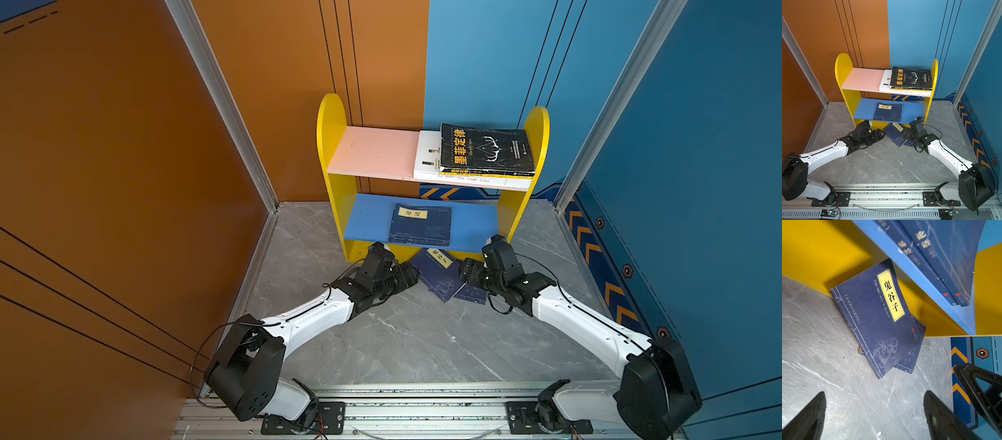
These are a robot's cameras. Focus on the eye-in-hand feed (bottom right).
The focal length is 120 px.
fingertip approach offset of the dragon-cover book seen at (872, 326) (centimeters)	14
